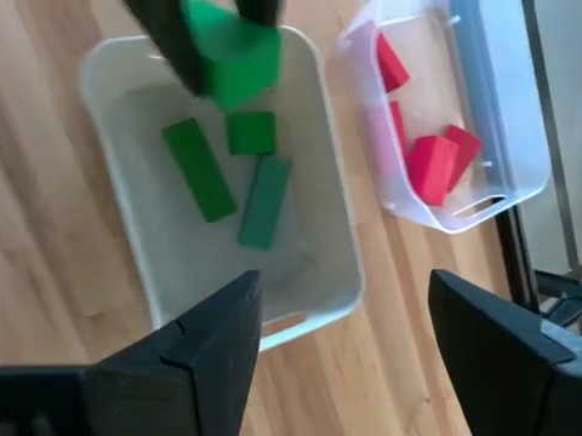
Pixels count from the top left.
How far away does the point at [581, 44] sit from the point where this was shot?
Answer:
176.3 cm
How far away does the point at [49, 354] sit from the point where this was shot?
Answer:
28.2 cm
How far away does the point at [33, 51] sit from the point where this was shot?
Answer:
26.6 cm
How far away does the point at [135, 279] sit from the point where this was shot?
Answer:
30.0 cm
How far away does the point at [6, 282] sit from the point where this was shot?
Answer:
27.0 cm
